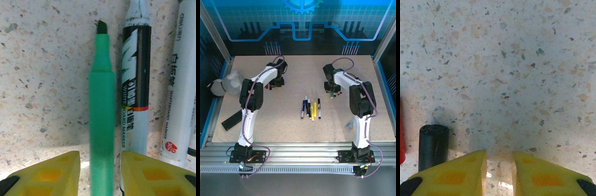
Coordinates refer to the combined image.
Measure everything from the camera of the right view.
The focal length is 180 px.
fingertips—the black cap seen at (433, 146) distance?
The fingertips are 34 millimeters from the black cap seen at (433, 146).
